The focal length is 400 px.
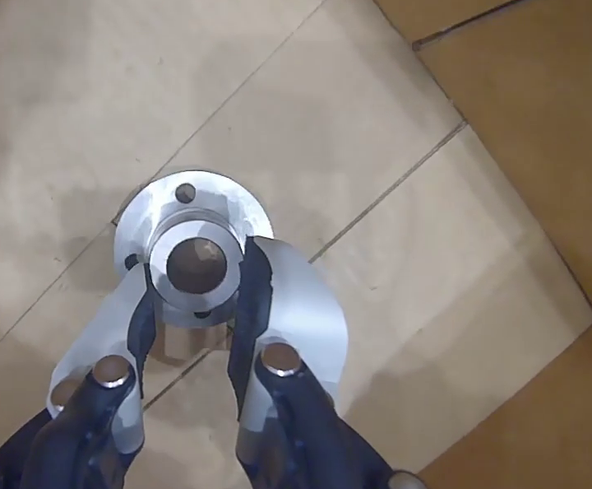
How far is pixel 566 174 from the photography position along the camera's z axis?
137mm

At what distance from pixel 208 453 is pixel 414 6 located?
0.17 m

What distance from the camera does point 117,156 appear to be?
0.12 m

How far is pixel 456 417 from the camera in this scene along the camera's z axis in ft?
0.60

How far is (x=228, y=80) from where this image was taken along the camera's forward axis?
128 mm

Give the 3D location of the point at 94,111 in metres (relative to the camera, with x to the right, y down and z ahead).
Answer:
(-0.064, -0.043, 0.117)

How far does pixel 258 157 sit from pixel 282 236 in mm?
29

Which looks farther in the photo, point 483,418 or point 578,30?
point 483,418

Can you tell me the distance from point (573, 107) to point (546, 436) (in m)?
0.13

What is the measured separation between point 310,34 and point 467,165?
72mm

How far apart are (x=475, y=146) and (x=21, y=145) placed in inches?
6.11

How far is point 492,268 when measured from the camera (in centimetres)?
17.1

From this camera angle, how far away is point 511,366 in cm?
18.6

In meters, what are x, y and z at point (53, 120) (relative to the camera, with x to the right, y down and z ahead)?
(-0.076, -0.040, 0.114)

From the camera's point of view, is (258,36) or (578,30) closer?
(578,30)

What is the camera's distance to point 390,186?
15.2cm

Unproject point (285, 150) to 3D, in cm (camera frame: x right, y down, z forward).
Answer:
(-0.5, -3.2, 13.8)

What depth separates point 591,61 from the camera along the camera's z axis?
0.10 m

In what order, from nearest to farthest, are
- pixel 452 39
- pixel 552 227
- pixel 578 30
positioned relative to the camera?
pixel 578 30
pixel 452 39
pixel 552 227

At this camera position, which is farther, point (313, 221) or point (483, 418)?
point (483, 418)

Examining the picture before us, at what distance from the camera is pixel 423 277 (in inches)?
6.43

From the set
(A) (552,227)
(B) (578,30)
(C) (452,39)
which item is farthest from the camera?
(A) (552,227)

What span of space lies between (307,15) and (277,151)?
4.3 centimetres
